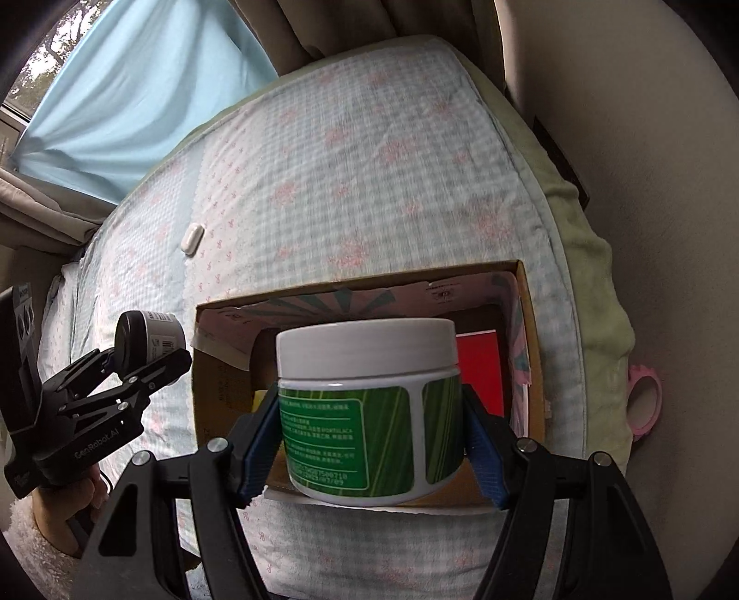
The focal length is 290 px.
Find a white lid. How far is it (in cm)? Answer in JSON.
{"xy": [378, 346], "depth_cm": 7.5}
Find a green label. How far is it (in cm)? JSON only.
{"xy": [347, 442], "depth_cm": 7.4}
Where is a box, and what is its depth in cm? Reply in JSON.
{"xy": [234, 359], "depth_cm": 30.7}
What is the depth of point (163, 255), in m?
0.476
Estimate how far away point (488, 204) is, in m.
0.282
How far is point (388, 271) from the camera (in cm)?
31.1
